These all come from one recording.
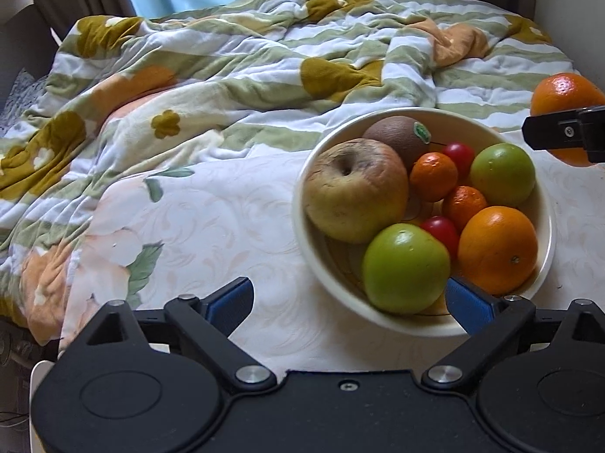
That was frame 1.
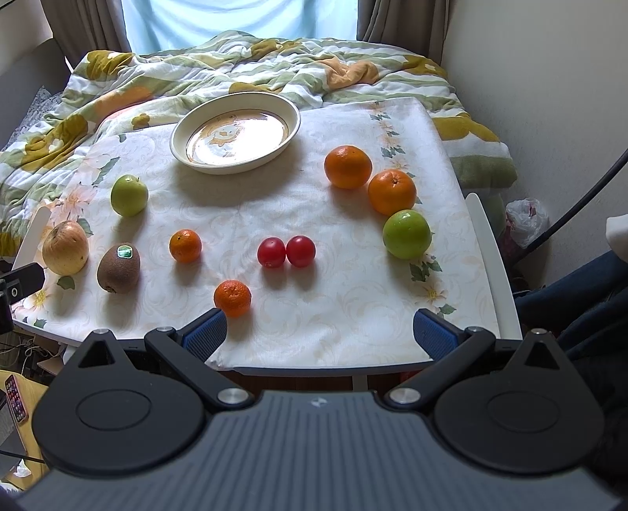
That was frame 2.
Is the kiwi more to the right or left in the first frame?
Right.

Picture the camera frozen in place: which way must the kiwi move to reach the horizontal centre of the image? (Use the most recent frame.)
Right.

